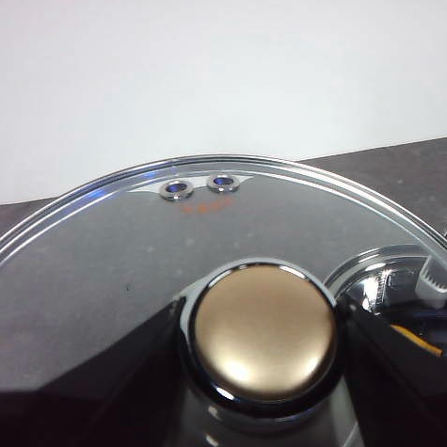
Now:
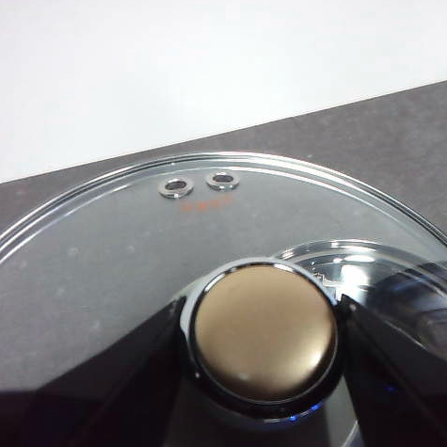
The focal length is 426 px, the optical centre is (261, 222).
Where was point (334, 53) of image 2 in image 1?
[430, 90]
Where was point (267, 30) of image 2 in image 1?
[370, 68]
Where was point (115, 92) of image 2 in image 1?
[234, 116]
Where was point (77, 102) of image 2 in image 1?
[203, 122]
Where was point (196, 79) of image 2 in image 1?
[302, 108]
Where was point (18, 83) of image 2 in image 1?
[160, 104]
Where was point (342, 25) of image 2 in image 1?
[439, 66]
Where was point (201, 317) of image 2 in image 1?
moved
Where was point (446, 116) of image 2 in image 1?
out of view
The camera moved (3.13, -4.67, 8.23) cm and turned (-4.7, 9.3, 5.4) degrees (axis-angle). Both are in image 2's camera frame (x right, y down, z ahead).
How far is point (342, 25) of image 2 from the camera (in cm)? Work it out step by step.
Same point in image 1: (439, 66)
Lens distortion: small
Corrected for the turn = (439, 66) rotated by (4.7, -9.3, -5.4) degrees = (351, 21)
Disparity in x = 351 − 342 = 9 px, too small to triangulate
Depth ≈ 75.6 cm
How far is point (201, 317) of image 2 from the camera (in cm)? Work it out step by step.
Same point in image 1: it moved, so can't triangulate
Depth ≈ 10.8 cm
